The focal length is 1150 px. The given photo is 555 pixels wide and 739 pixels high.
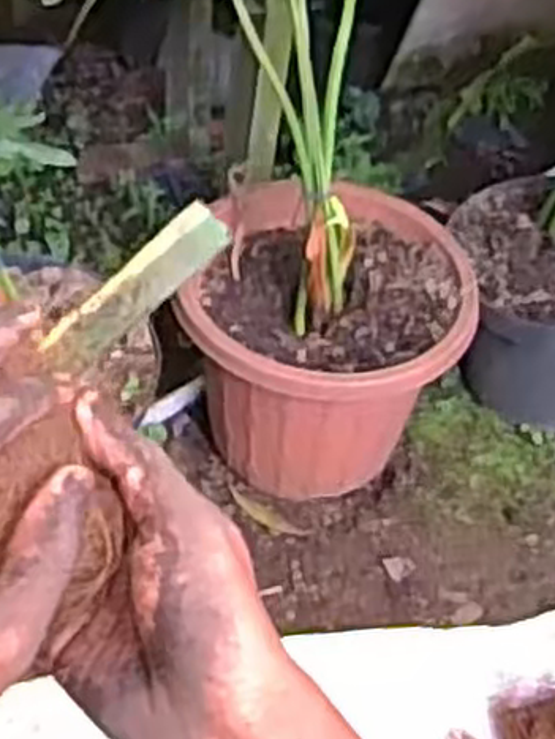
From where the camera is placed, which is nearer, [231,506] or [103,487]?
[103,487]

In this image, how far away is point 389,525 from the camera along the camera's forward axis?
1213 mm

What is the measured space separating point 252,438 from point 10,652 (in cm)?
79.6

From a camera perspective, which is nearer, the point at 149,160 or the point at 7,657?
the point at 7,657

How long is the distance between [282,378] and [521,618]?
344mm

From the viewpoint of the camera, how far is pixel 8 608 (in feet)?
1.203

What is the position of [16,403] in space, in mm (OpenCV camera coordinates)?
(-82, 11, 366)

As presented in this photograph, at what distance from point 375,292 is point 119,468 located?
77.8cm

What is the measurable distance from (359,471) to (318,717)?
2.677 ft

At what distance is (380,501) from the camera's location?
123.2 cm

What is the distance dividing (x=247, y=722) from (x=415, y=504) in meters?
0.861

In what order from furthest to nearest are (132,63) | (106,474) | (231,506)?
1. (132,63)
2. (231,506)
3. (106,474)

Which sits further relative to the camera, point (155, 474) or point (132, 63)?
point (132, 63)

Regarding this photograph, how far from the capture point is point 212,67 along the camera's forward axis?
156.3 cm

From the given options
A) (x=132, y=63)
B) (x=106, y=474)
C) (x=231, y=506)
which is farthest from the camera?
(x=132, y=63)

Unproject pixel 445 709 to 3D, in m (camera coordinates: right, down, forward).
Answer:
(0.152, 0.309, 1.019)

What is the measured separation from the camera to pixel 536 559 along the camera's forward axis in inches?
46.76

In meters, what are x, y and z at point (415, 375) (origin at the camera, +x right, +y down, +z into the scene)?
(0.129, 0.006, 1.083)

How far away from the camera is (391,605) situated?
3.726ft

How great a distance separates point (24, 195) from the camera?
4.841 ft

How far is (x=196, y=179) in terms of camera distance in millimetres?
1601

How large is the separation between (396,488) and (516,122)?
86.0 centimetres

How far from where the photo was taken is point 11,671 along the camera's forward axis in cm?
37.1
